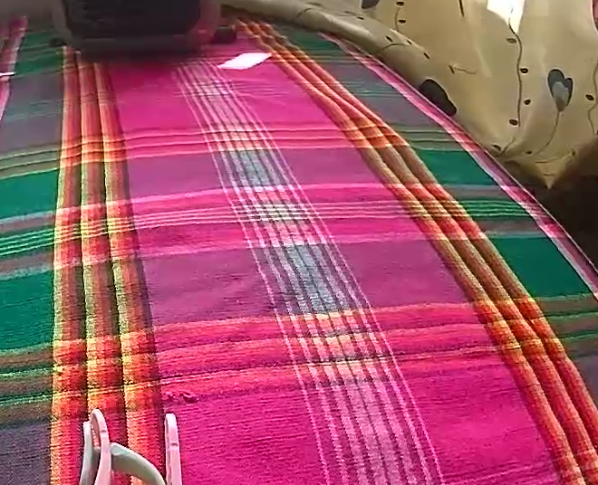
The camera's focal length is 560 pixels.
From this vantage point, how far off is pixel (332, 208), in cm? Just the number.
22.8

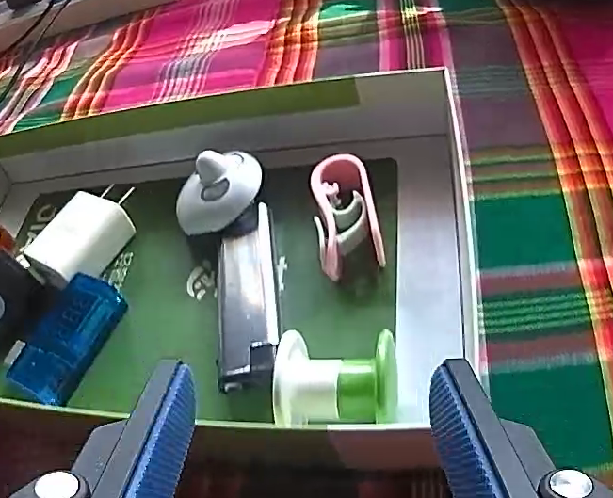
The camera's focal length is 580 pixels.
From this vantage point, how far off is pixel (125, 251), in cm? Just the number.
24.0

